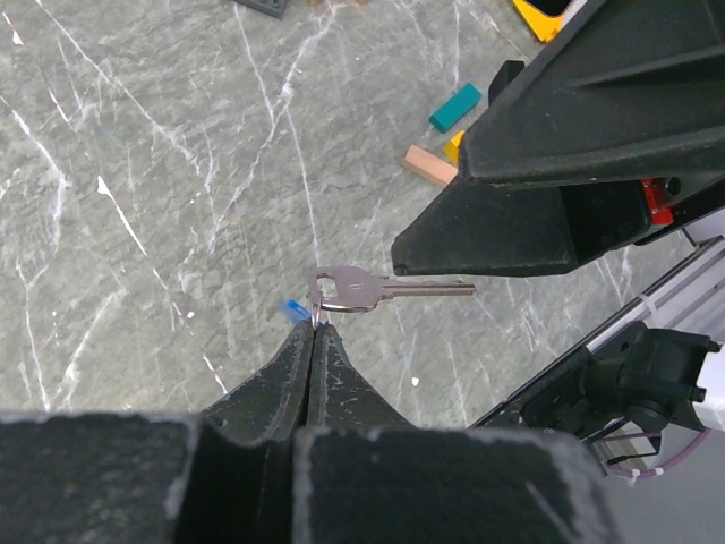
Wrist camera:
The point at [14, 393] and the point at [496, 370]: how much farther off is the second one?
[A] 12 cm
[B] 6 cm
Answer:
A
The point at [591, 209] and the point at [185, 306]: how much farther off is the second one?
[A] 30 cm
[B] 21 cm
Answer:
A
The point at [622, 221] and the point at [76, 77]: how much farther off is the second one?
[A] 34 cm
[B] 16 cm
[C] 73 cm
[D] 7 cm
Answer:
A
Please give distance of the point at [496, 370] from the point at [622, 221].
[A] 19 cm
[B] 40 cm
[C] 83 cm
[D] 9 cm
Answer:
B
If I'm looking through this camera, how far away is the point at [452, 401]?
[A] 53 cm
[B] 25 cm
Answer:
A
